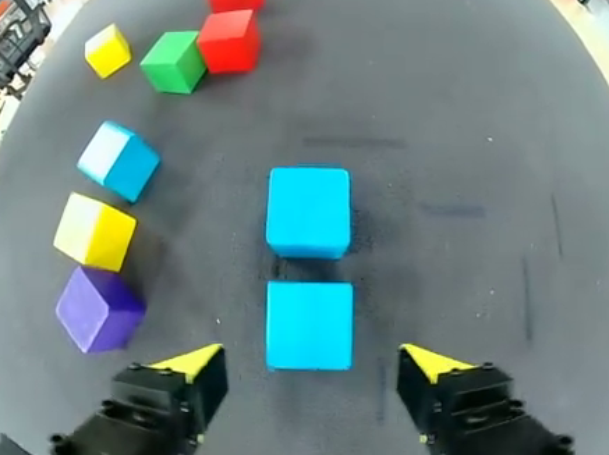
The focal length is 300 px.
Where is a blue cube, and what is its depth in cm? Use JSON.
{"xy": [308, 313], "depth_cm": 9.8}
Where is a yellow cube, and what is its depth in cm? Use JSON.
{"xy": [95, 233], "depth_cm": 10.7}
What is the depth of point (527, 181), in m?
0.141
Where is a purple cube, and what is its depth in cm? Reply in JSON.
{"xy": [98, 309], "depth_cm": 9.7}
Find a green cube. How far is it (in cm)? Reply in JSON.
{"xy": [172, 66], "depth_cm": 12.9}
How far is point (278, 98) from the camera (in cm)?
15.1
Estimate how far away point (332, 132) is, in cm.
14.6
